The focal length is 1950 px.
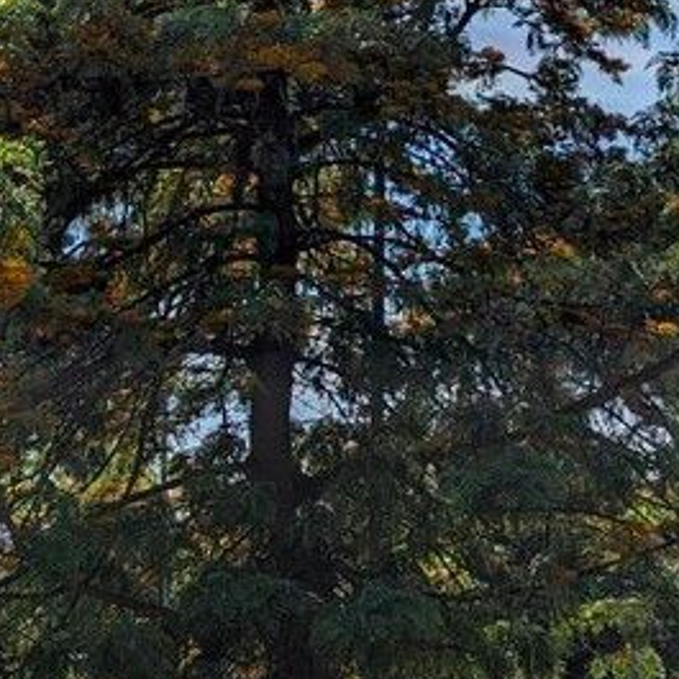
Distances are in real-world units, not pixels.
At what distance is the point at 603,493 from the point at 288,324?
2.00 m

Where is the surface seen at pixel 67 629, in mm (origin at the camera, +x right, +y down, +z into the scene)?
(-1437, 1533, 10240)

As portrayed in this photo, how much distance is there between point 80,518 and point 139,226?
11.3 ft

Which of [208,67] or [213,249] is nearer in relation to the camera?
[208,67]

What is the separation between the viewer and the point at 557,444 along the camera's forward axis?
10453mm

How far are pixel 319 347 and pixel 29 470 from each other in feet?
6.24

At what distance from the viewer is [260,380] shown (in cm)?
1135

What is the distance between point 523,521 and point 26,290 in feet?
10.2

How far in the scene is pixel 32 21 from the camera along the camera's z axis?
10341 millimetres

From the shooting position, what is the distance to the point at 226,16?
9.88 metres

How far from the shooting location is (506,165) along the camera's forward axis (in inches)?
445

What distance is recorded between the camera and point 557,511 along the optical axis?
1057 centimetres

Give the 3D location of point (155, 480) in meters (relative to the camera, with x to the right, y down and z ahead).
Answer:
(-1.20, 0.92, 12.61)

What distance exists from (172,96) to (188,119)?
271 mm

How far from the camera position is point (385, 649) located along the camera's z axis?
9.71m

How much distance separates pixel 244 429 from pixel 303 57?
3.28 m

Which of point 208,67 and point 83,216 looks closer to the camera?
point 208,67

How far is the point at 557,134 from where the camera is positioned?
11975 millimetres

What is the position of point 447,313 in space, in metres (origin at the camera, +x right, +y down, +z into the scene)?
(0.60, -0.14, 10.89)

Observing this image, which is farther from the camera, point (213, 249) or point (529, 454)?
point (213, 249)

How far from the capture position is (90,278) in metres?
10.9
